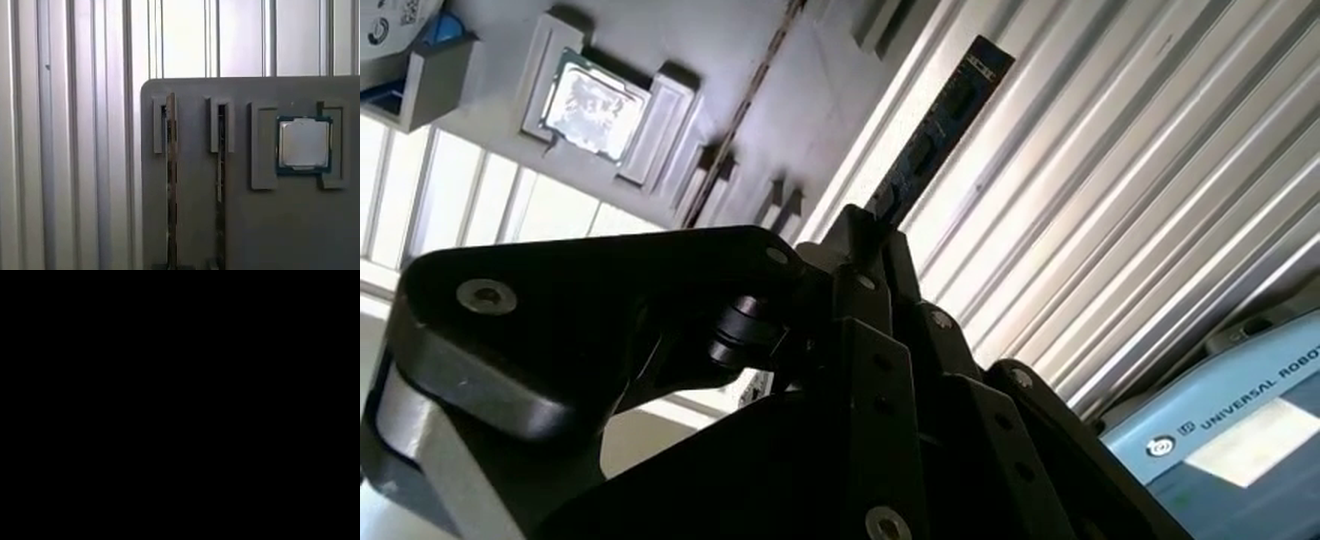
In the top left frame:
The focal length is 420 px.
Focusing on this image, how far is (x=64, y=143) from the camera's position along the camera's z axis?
28.8cm

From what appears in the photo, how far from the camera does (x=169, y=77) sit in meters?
0.290

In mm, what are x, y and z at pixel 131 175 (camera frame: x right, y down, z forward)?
(-35, 29, 290)

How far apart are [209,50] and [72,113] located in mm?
105

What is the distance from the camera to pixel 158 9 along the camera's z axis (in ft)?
0.956

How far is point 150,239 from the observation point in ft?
0.942

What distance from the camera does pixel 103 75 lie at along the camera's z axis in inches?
11.38

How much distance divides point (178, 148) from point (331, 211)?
0.113 meters

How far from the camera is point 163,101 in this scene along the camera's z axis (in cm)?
28.0

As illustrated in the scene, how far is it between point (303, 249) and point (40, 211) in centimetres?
18.5

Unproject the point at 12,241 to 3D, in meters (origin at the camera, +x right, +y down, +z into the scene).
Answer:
(-0.121, 0.076, 0.286)

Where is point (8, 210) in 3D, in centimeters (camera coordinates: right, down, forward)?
(-12.3, 5.4, 28.6)

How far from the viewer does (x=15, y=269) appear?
0.941 feet

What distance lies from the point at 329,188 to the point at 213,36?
131 millimetres

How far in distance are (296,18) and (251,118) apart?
7.9cm

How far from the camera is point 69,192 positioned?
0.288 meters

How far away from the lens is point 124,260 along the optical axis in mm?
291

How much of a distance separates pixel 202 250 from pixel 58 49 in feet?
0.565
